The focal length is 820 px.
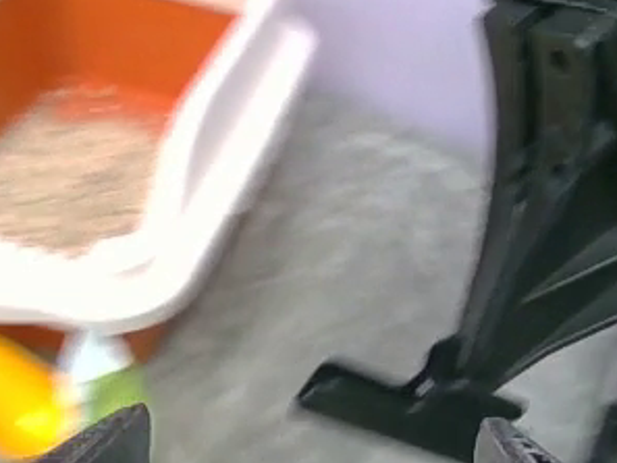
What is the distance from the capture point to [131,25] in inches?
30.76

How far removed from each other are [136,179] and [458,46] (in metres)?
0.34

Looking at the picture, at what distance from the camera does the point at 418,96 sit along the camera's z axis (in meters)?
0.87

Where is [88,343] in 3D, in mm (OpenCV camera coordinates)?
(-101, 52, 374)

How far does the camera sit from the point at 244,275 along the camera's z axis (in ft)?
2.21

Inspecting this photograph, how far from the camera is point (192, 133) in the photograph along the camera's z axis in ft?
1.78

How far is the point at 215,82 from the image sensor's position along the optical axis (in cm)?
57.5

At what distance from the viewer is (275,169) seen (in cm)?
77.2

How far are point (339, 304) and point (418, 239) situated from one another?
0.358 ft

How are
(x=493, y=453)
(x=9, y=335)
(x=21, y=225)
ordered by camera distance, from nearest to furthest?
(x=493, y=453)
(x=9, y=335)
(x=21, y=225)

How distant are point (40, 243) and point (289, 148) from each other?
10.08 inches

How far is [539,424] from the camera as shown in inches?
23.24

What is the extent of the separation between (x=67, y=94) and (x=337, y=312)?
35.8 cm

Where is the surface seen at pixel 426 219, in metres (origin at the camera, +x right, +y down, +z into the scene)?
(0.108, -0.010, 0.745)

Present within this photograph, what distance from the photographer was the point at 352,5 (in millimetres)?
842

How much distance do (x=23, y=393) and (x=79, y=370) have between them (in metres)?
0.18

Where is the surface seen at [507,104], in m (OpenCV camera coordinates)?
(0.061, -0.038, 0.254)

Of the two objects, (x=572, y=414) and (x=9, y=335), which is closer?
(x=9, y=335)

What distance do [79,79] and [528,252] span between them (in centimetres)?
65.8

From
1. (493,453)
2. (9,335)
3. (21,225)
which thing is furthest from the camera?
(21,225)

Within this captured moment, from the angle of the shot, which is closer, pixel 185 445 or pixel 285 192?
pixel 185 445

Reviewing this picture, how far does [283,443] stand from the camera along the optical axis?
56.1 centimetres

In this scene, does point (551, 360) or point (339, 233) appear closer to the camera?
point (551, 360)
